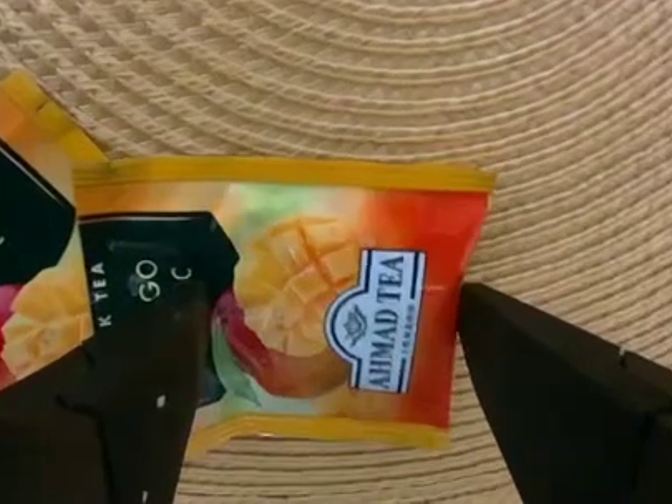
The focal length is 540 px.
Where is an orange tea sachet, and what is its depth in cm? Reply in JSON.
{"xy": [326, 244], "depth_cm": 10.4}
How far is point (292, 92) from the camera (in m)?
0.10
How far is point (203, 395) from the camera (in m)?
0.11
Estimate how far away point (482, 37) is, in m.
0.10
